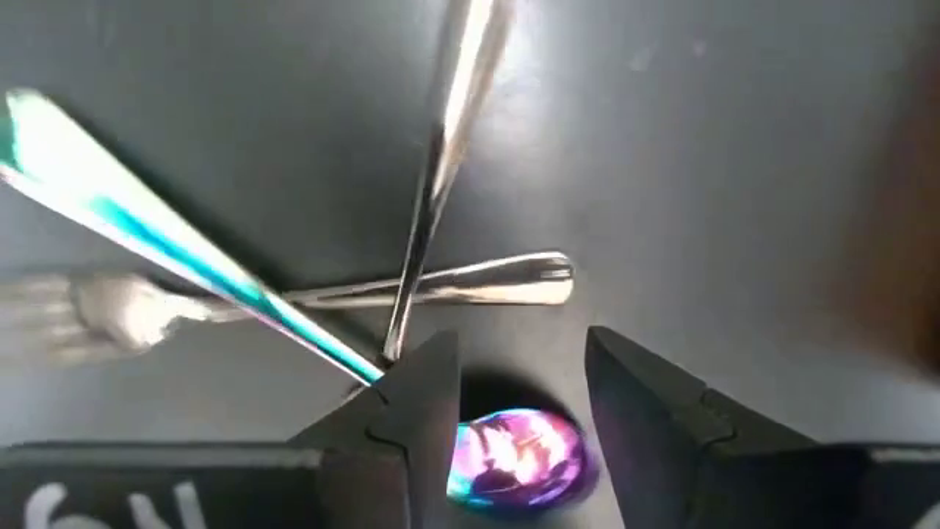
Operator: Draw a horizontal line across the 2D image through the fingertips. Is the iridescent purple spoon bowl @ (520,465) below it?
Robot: Yes.
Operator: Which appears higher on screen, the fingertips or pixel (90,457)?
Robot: The fingertips are higher in the photo.
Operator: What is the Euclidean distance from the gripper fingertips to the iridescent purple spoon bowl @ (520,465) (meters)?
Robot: From the end effector fingertips to the iridescent purple spoon bowl @ (520,465) it is 0.066 meters.
